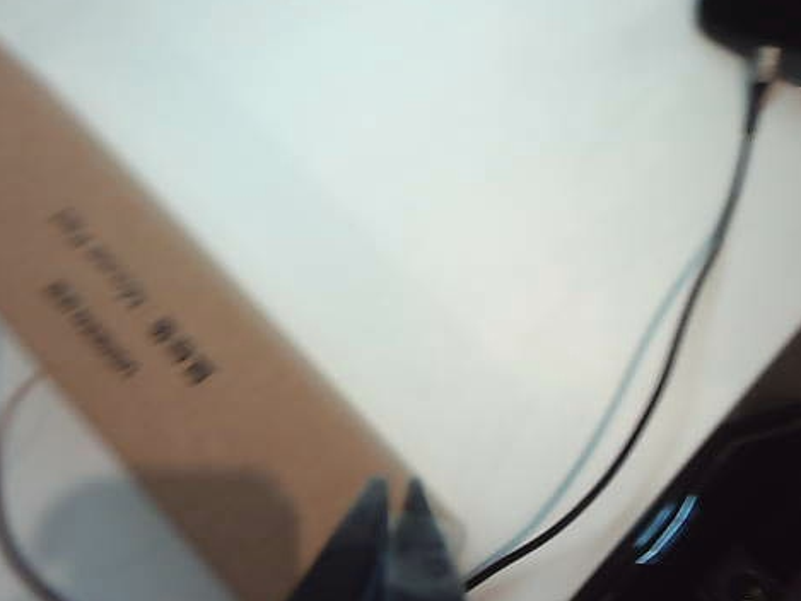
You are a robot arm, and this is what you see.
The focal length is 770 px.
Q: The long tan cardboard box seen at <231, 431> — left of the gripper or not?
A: yes
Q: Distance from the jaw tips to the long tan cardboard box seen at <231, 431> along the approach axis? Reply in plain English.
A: 13.6 centimetres.
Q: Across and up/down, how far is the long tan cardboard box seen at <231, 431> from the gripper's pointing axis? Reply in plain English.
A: Go 7.8 centimetres left and 12.7 centimetres down.
